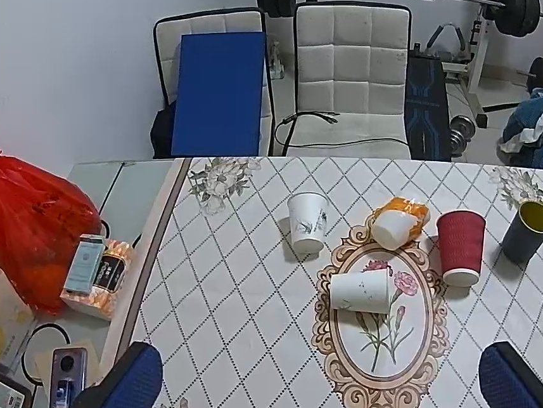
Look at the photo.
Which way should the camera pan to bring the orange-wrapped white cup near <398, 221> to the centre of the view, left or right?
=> right
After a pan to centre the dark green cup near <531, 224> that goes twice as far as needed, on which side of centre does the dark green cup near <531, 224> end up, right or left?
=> left
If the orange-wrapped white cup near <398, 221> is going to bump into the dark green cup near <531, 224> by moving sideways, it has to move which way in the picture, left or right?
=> right
